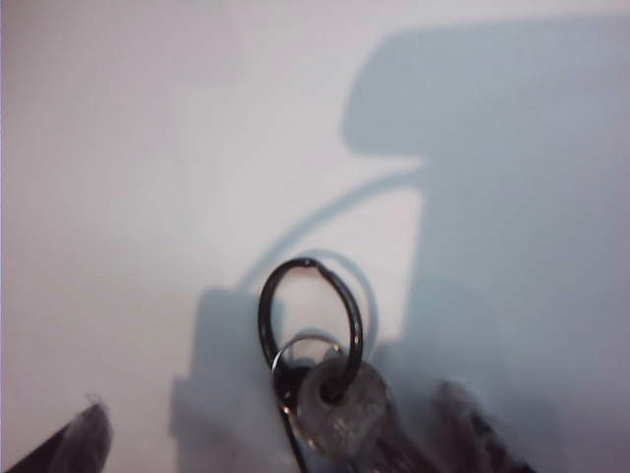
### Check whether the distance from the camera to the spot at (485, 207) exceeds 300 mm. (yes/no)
No.

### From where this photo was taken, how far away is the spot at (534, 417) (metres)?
Roughly 0.101 m.

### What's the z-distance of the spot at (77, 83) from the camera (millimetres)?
Roughly 158 mm.

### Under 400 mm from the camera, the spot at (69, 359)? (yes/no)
Yes.

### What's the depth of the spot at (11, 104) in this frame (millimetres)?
Roughly 174 mm.

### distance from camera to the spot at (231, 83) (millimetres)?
Roughly 132 mm.

